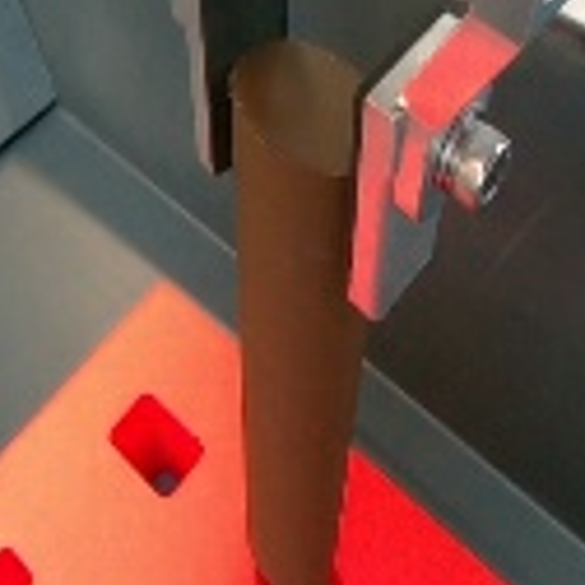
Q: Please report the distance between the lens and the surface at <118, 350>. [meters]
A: 0.314 meters.
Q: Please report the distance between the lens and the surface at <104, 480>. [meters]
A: 0.282 meters.
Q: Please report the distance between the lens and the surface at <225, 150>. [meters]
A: 0.155 meters.
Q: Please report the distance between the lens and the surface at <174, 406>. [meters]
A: 0.299 meters.
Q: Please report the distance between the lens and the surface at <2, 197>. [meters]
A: 0.428 meters.
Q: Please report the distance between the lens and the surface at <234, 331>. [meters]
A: 0.380 meters.
